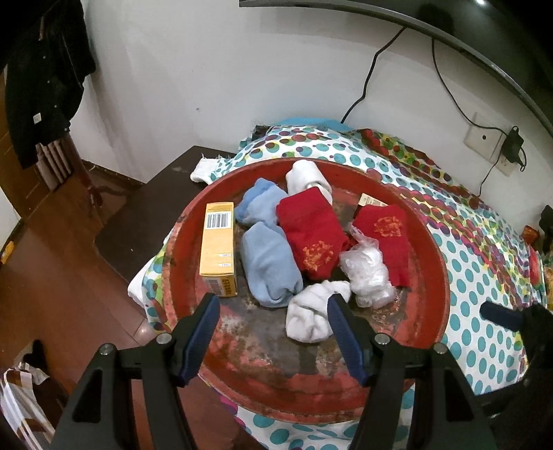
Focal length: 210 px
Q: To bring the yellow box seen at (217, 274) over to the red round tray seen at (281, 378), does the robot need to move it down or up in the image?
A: down
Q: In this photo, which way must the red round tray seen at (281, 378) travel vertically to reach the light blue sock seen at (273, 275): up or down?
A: up
